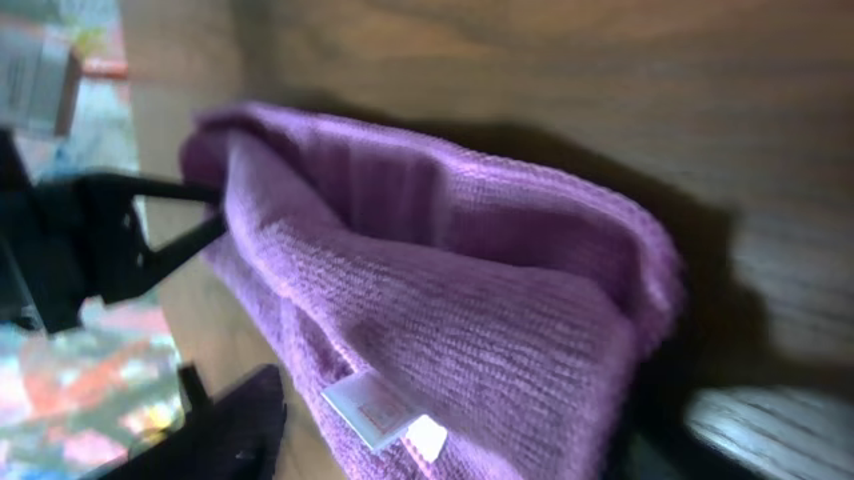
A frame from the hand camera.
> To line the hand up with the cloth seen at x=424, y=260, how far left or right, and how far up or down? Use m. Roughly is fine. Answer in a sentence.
Correction is 0.00 m right and 0.03 m up.
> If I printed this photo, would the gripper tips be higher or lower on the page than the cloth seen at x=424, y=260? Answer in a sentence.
In the photo, the gripper tips appear lower than the cloth seen at x=424, y=260.
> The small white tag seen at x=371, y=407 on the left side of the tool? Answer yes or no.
yes
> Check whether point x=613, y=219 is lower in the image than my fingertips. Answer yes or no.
No.
